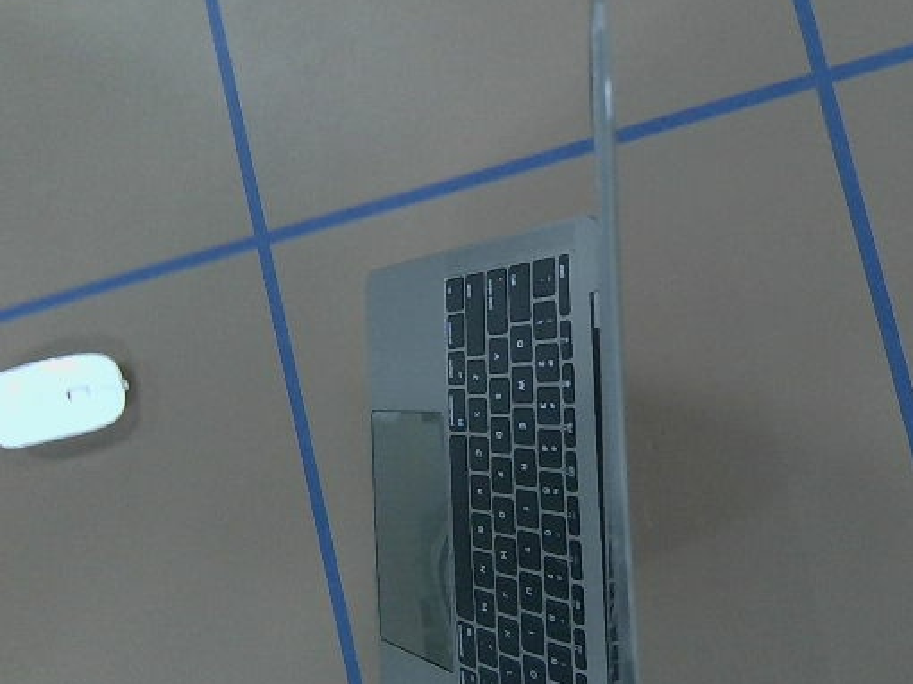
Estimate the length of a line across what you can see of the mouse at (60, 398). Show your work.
Actual span: about 5.4 cm
Edge pixels: (53, 359), (69, 438)
Span in the image = sqrt((69 - 53)^2 + (438 - 359)^2) = 81 px
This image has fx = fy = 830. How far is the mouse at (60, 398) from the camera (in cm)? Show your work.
Depth = focal length * actual span / span in the image = 830 * 5.4 / 81 = 55.3 cm
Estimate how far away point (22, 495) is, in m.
0.593
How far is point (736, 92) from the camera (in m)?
0.501
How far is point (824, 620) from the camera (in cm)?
49.5
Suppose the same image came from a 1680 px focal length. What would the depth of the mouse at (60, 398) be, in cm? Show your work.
Depth = focal length * actual span / span in the image = 1680 * 5.4 / 81 = 112.0 cm
